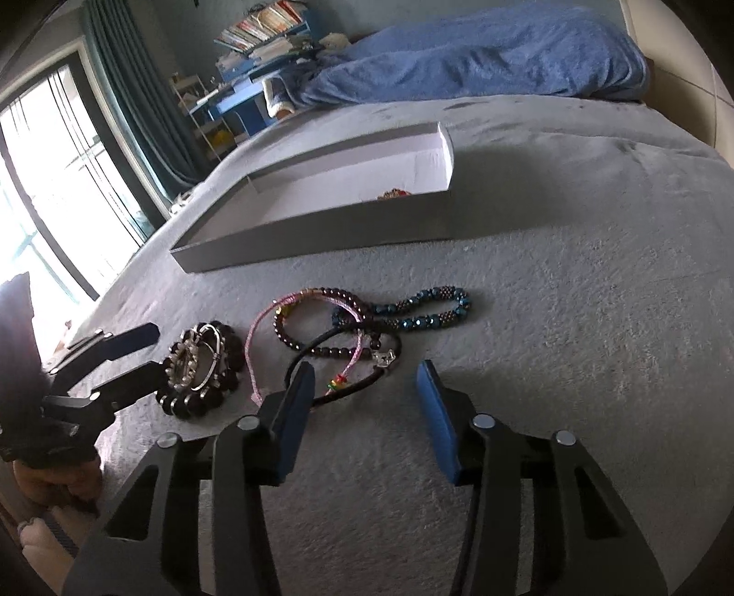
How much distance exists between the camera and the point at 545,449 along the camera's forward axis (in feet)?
0.21

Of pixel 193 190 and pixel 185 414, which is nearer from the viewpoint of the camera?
pixel 185 414

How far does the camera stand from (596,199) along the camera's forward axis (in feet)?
0.54

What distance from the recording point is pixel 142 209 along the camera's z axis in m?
1.56

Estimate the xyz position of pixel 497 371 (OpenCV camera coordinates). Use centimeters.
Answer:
(6.0, 3.1, 11.2)

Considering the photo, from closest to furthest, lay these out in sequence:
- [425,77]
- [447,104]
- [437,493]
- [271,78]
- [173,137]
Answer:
1. [437,493]
2. [447,104]
3. [425,77]
4. [271,78]
5. [173,137]

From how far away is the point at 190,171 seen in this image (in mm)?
1648

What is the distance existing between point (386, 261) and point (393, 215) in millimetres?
32

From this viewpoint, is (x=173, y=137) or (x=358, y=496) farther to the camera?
(x=173, y=137)

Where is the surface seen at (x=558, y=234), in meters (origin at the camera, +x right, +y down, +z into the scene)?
(0.132, -0.045, 0.154)

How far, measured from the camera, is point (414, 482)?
0.298 ft

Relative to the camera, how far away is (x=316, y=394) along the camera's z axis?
0.13 meters

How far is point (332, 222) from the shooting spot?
0.19 meters

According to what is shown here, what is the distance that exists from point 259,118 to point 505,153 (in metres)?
2.05

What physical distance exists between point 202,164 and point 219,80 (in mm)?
702

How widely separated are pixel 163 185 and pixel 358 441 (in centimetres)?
217.3

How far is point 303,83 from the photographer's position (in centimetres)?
84.4
